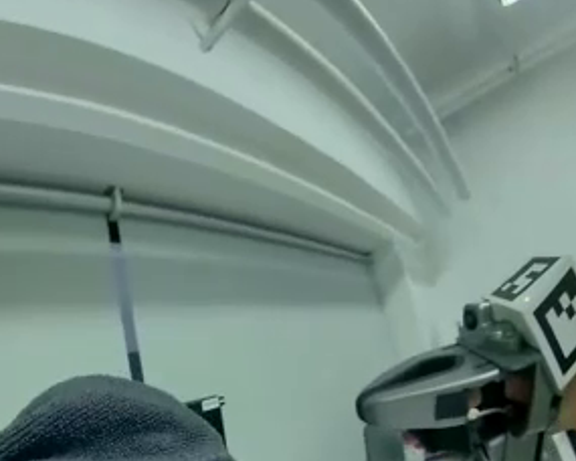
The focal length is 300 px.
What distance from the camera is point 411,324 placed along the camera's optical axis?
199.3cm

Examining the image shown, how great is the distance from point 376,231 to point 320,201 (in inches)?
24.73

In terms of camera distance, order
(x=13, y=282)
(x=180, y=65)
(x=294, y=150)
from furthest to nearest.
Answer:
1. (x=294, y=150)
2. (x=180, y=65)
3. (x=13, y=282)

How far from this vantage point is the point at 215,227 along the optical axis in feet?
3.577

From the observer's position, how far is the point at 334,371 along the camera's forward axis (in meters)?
1.292

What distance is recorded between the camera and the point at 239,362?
0.887m

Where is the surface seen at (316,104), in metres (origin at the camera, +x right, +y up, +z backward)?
(0.168, 0.649, -1.700)

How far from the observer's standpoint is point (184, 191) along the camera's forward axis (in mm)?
945

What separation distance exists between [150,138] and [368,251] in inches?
66.89

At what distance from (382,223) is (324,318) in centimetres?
98.5

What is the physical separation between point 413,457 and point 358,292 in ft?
3.450

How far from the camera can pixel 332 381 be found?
1.249 m

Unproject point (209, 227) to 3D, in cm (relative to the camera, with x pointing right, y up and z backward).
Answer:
(-26.7, 1.7, -107.4)

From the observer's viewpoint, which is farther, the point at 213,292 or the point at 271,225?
the point at 271,225

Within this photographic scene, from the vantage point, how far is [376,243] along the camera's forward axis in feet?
6.807

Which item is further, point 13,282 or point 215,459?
point 13,282

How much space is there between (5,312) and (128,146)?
493 mm

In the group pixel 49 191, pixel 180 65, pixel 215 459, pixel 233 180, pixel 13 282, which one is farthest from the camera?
pixel 233 180

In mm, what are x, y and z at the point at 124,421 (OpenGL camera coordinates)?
(-46, -57, -71)

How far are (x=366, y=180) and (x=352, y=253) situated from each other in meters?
0.451

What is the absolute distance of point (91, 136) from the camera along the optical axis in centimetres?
61.6

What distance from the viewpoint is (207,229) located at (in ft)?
3.506

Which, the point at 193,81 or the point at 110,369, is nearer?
the point at 110,369
